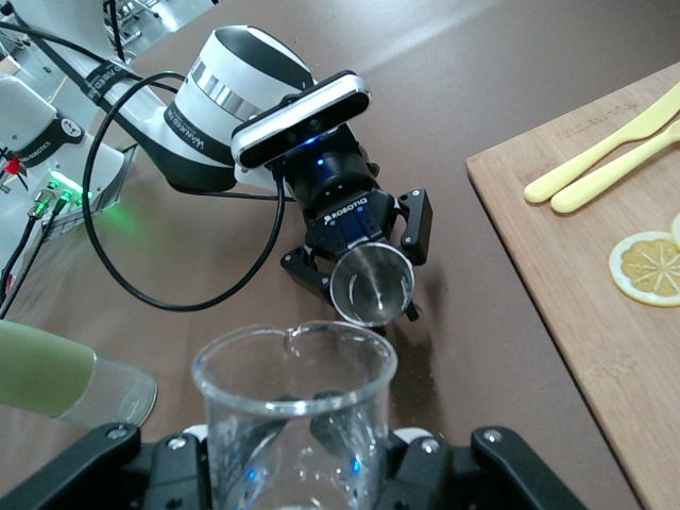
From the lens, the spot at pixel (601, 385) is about 26.3 centimetres away.
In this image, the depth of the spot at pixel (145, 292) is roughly 58.5 centimetres.
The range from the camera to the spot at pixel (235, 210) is 59.1 centimetres.
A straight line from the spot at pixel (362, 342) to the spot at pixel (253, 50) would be 26.3 centimetres long.
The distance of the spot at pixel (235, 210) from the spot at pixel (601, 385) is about 48.3 centimetres.
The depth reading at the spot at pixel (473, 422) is 30.4 centimetres.
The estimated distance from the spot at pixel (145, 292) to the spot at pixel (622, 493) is 57.1 centimetres.
